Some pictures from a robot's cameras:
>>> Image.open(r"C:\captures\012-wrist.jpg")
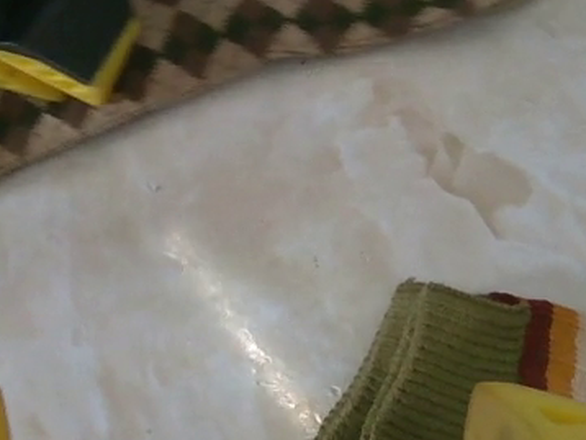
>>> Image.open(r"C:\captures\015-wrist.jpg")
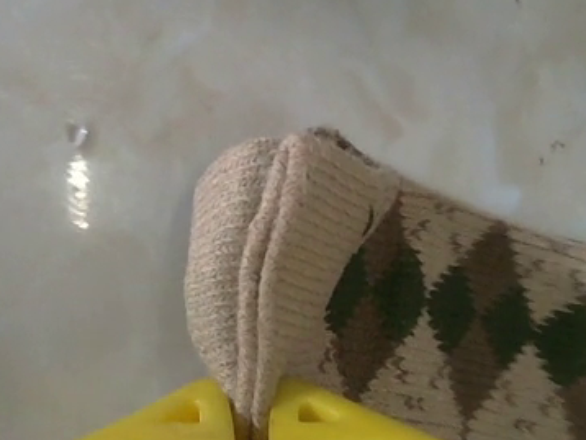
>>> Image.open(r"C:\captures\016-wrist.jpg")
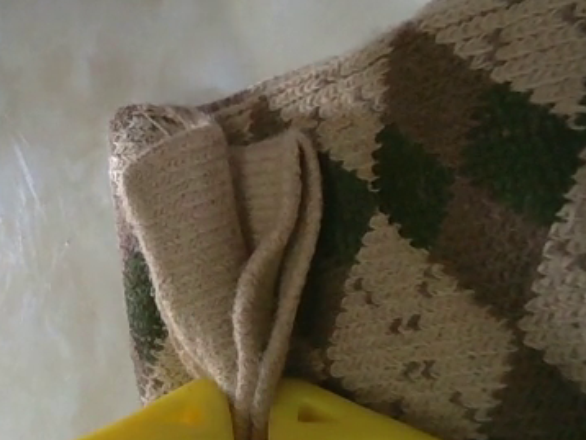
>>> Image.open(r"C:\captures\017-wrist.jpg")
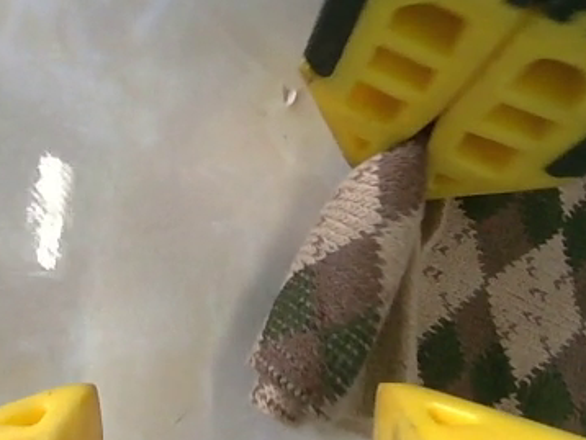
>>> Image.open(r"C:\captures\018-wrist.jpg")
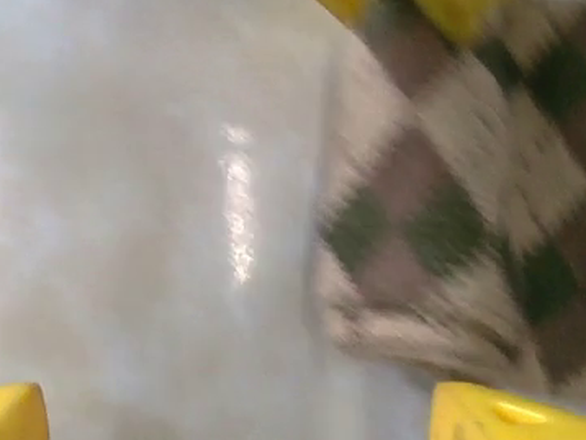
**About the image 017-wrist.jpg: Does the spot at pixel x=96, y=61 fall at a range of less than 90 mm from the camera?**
no

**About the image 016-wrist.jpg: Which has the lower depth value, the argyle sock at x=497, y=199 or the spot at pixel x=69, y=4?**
argyle sock at x=497, y=199

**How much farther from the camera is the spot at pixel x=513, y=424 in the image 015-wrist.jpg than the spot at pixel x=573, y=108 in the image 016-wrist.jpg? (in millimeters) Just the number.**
58

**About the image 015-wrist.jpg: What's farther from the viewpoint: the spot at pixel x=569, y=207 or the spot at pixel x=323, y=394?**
spot at pixel x=569, y=207

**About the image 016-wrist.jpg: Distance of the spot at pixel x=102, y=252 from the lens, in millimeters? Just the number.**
122

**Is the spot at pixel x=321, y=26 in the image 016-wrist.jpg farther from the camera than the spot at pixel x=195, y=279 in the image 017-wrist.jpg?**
no

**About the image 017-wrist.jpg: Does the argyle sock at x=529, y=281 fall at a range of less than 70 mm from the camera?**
no

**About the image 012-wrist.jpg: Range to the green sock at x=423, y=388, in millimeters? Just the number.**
205

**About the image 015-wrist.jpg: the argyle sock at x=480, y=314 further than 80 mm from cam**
yes

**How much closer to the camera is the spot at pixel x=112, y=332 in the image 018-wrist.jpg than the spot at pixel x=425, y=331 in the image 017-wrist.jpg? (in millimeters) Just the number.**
20

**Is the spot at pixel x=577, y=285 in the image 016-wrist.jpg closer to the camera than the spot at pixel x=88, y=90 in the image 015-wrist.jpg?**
yes

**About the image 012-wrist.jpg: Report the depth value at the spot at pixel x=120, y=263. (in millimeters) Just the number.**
248

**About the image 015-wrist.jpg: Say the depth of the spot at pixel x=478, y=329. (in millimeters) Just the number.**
132

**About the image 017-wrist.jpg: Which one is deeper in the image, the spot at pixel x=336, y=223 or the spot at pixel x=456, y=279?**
spot at pixel x=456, y=279

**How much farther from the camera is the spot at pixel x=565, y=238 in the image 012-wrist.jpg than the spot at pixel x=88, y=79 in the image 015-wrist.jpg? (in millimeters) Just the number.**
129

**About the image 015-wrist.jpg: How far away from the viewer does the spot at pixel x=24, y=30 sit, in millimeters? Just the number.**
111

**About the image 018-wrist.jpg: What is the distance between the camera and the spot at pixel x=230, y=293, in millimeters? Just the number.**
128

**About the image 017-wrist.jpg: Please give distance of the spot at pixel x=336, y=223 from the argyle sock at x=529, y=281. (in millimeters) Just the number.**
57

